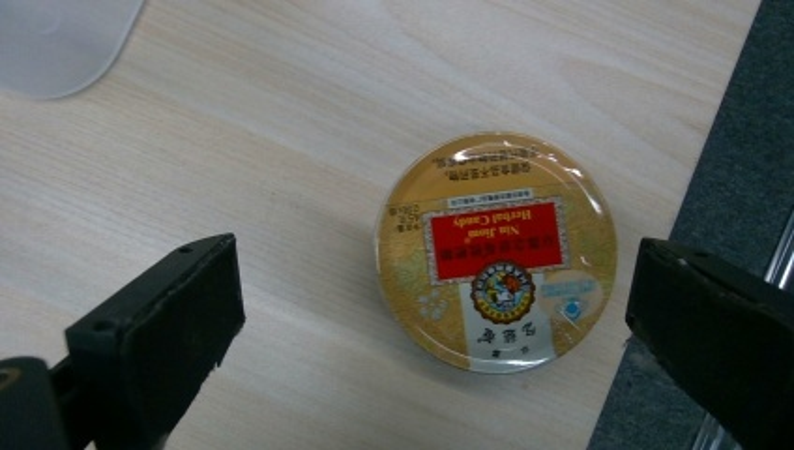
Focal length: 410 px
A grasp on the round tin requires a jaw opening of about 7 cm.
